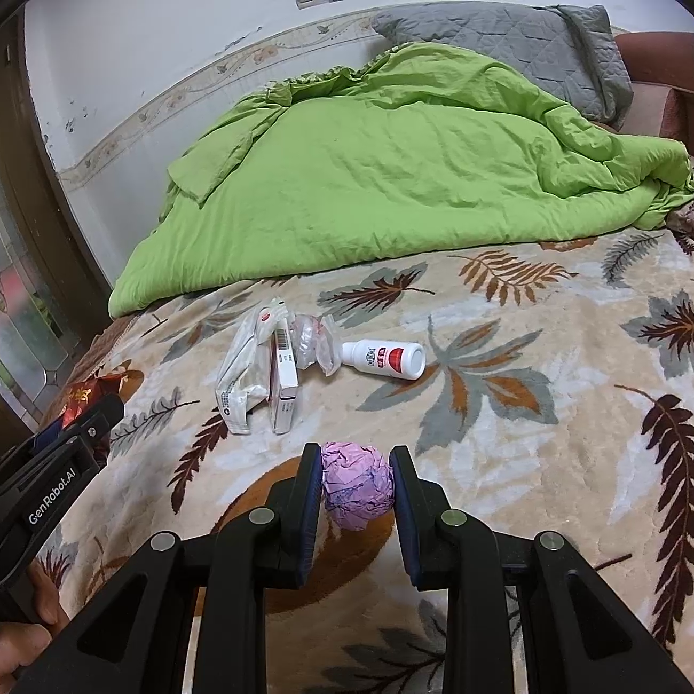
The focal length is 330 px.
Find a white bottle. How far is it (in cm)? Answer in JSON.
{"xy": [386, 359], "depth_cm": 26.8}
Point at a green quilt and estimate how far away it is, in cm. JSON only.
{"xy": [386, 176], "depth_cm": 49.1}
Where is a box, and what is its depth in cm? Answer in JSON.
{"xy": [283, 379], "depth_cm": 24.7}
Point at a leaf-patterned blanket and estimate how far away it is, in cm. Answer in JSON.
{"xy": [545, 331], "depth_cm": 26.5}
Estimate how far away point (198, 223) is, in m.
0.528
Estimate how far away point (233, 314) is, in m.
0.462
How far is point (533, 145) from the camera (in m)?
0.439
